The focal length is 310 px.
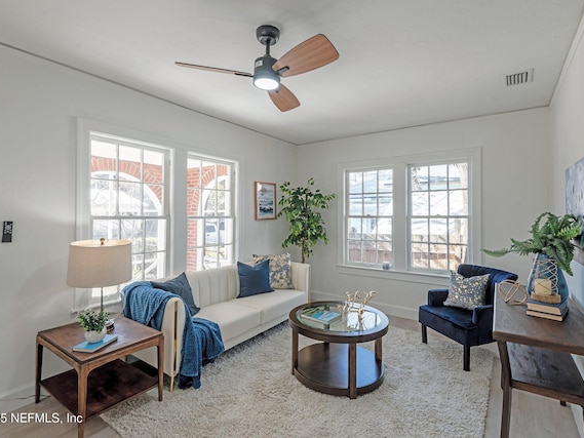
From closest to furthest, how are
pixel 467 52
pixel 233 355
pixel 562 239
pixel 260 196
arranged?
pixel 562 239 → pixel 467 52 → pixel 233 355 → pixel 260 196

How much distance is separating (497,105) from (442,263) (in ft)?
6.57

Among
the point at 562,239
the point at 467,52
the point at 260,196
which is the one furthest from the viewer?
the point at 260,196

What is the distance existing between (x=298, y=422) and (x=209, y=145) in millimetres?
3116

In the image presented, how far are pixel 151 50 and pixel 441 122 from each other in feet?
11.4

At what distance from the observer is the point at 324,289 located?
202 inches

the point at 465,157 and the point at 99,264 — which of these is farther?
the point at 465,157

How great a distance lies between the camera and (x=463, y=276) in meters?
3.51

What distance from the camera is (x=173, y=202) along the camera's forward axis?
11.6ft

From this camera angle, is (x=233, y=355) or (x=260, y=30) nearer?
(x=260, y=30)

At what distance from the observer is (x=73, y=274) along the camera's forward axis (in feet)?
7.77

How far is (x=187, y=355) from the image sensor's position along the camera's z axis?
8.35 feet

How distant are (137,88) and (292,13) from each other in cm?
194

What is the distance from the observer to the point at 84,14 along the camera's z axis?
1.99 meters

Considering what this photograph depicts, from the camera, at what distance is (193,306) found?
314 cm

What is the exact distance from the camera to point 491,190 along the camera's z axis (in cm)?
377

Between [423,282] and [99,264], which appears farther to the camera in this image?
[423,282]

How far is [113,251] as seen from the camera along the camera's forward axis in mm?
2441

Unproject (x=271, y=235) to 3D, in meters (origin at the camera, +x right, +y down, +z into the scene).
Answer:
(-0.32, 0.26, 4.94)

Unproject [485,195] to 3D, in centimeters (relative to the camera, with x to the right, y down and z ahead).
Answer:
(239, -29, 380)

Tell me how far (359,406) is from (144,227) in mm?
2639

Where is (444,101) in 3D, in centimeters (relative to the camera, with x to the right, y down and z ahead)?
(166, -128, 335)

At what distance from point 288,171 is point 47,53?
3.41 meters
